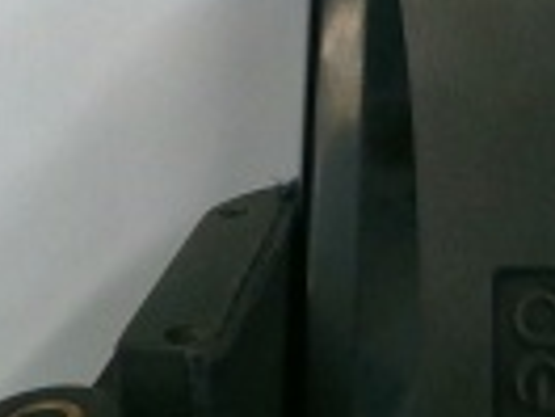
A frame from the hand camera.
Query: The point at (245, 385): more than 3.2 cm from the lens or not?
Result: yes
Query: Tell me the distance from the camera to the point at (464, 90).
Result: 8.1 cm
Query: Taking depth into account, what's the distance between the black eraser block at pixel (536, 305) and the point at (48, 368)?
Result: 7.3 cm
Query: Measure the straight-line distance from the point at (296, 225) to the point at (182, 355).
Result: 2.5 cm
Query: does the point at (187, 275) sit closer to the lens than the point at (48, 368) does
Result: yes
